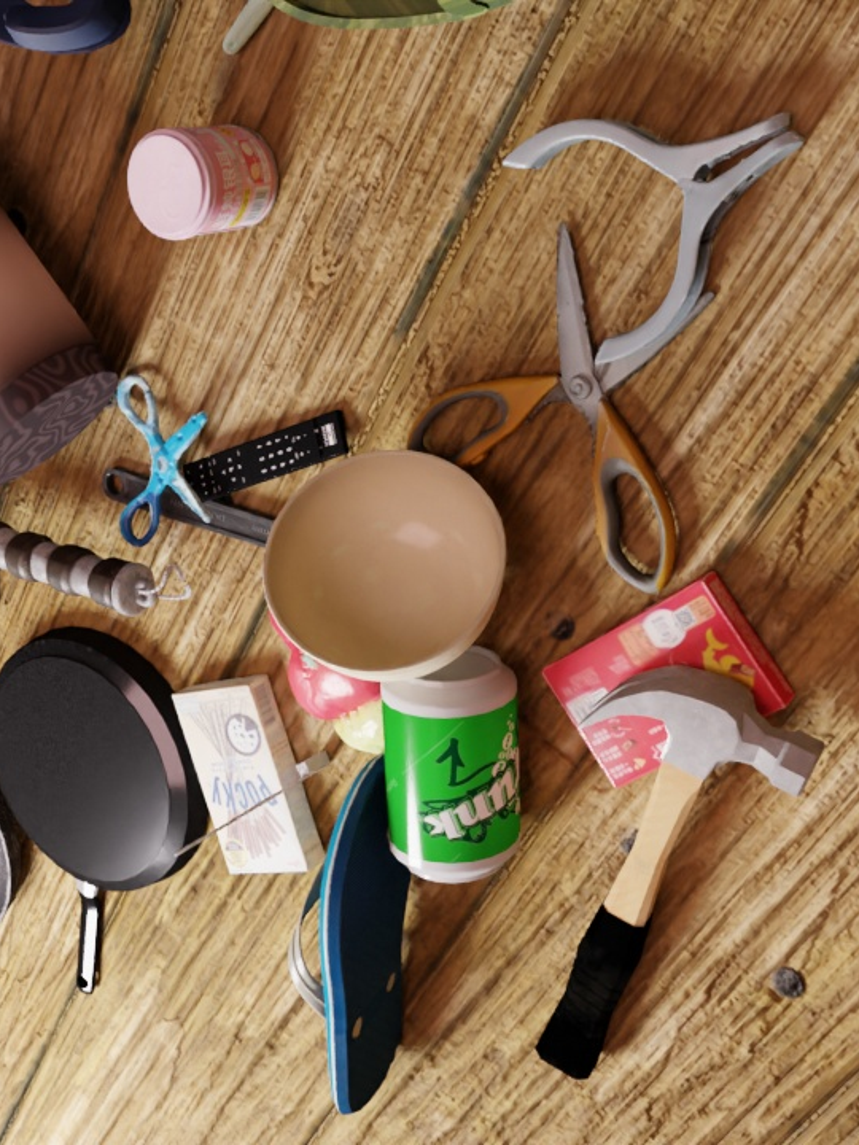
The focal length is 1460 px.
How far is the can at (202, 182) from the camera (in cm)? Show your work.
Edges: (126, 182), (279, 182)
Actual size across the view ≈ 9.8 cm
Apparent size = 279 - 126 = 153 px
Depth = focal length * actual size / apparent size = 1460 * 9.8 / 153 = 93.5 cm
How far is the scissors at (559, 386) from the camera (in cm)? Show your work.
Edges: (430, 404), (670, 582)
Actual size across the view ≈ 17.8 cm
Apparent size = sqrt((670 - 430)^2 + (582 - 404)^2) = 299 px
Depth = focal length * actual size / apparent size = 1460 * 17.8 / 299 = 86.9 cm
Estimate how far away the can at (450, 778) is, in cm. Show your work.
Edges: (470, 648), (477, 880)
Actual size across the view ≈ 15.2 cm
Apparent size = sqrt((477 - 470)^2 + (880 - 648)^2) = 232 px
Depth = focal length * actual size / apparent size = 1460 * 15.2 / 232 = 95.7 cm
